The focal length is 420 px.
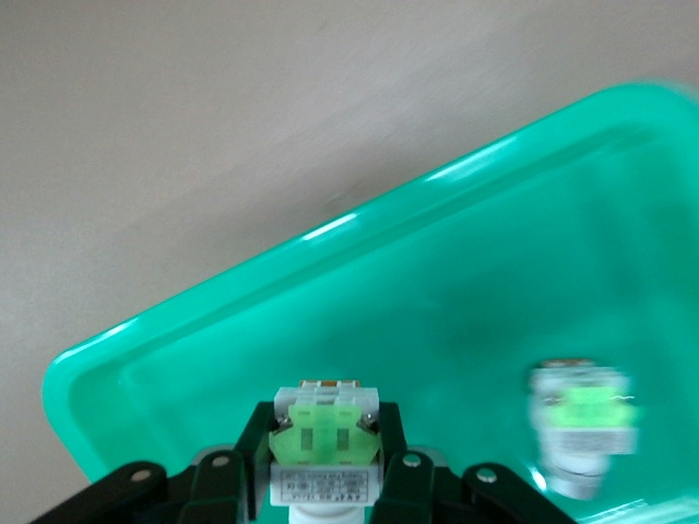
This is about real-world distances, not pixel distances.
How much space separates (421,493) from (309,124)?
0.519 ft

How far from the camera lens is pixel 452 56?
0.602ft

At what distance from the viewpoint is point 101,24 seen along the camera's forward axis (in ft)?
0.634

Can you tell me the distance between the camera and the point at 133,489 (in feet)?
0.334

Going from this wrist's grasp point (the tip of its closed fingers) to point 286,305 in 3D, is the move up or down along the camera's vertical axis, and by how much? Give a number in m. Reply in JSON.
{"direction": "up", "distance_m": 0.042}

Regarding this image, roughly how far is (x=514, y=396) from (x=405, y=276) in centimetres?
8.8

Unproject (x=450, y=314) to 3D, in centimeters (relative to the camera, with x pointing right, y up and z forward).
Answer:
(4.9, -2.4, 21.3)

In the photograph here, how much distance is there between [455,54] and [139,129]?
0.499ft

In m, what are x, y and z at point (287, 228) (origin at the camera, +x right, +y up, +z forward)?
(-0.032, 0.019, 0.210)

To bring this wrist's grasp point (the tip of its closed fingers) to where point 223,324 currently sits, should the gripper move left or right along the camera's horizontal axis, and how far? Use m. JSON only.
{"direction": "left", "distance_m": 0.058}

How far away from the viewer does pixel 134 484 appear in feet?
0.341

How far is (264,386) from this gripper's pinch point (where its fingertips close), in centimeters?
7.7

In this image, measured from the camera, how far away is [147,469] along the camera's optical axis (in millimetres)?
110

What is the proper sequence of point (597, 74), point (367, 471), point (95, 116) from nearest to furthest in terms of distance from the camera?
point (367, 471)
point (597, 74)
point (95, 116)

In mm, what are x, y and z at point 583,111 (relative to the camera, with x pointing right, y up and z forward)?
(90, 60, 163)

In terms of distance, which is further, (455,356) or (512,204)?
(455,356)

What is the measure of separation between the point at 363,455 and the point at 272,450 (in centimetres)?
3.1

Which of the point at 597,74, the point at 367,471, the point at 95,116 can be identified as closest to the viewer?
the point at 367,471

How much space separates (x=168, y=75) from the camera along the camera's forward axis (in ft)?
0.644

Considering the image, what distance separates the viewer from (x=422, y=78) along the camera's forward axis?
0.613ft

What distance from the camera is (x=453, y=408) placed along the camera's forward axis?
226 millimetres

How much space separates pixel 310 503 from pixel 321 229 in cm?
10.3

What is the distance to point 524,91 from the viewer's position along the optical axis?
0.606 ft

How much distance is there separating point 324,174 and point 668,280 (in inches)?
6.73

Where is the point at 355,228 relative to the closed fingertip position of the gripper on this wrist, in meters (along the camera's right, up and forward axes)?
(0.011, 0.078, 0.016)

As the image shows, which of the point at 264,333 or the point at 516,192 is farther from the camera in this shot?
the point at 264,333

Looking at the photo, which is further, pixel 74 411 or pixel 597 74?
pixel 74 411
